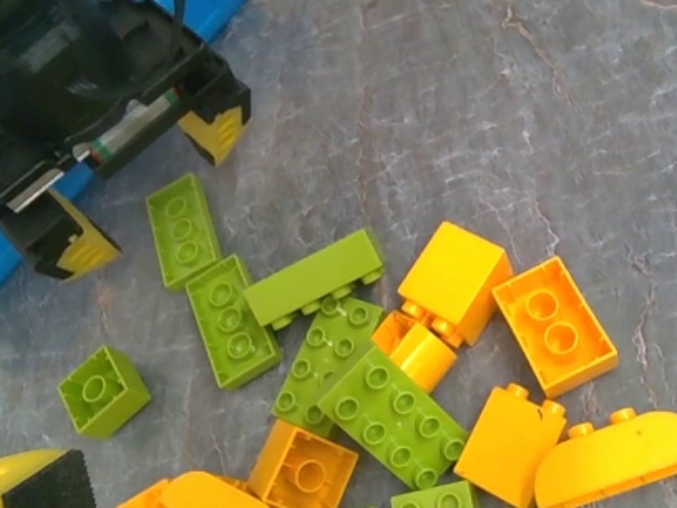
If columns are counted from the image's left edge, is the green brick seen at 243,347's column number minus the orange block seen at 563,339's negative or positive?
Negative

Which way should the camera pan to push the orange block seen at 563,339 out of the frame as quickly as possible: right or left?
Left

